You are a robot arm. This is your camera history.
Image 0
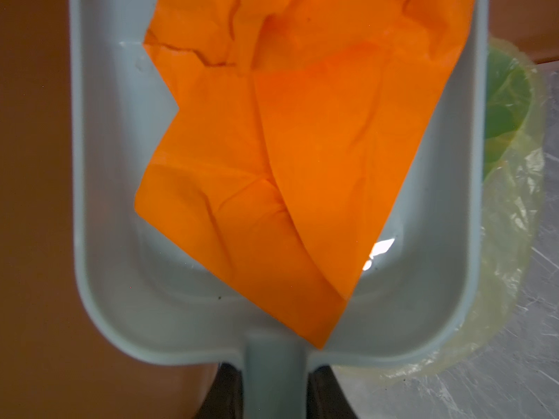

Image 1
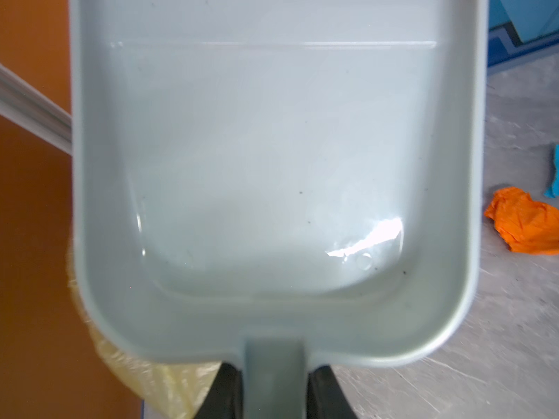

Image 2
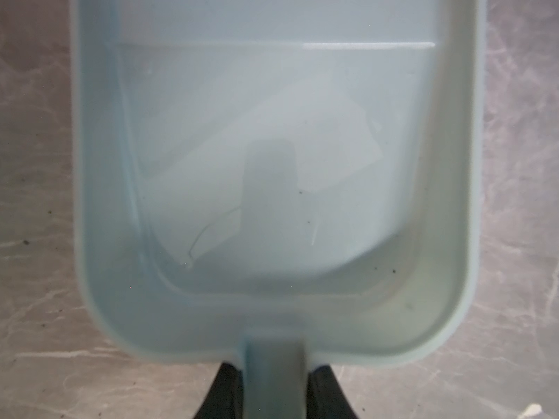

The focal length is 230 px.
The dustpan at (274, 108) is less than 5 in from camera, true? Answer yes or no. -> Yes.
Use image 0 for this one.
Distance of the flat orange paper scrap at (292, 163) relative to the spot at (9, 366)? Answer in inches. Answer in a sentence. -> The distance separating the spot at (9, 366) and the flat orange paper scrap at (292, 163) is roughly 12.8 in.
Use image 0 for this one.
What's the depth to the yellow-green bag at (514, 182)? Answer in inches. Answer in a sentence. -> The range from the camera to the yellow-green bag at (514, 182) is 6.0 in.
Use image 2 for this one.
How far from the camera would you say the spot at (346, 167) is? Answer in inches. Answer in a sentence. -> The spot at (346, 167) lies at roughly 3.7 in from the camera.
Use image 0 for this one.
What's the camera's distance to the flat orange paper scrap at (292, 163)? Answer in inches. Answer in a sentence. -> In camera coordinates, the flat orange paper scrap at (292, 163) has a depth of 3.0 in.
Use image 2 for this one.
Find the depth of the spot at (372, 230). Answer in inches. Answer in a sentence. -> Along the camera's viewing axis, the spot at (372, 230) is 3.8 in out.
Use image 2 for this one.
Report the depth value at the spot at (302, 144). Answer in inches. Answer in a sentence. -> Seen from the camera, the spot at (302, 144) lies at a depth of 3.6 in.
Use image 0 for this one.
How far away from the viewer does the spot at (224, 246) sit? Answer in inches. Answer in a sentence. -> Seen from the camera, the spot at (224, 246) lies at a depth of 3.3 in.
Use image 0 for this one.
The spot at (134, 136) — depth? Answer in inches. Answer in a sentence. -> The range from the camera to the spot at (134, 136) is 3.4 in.
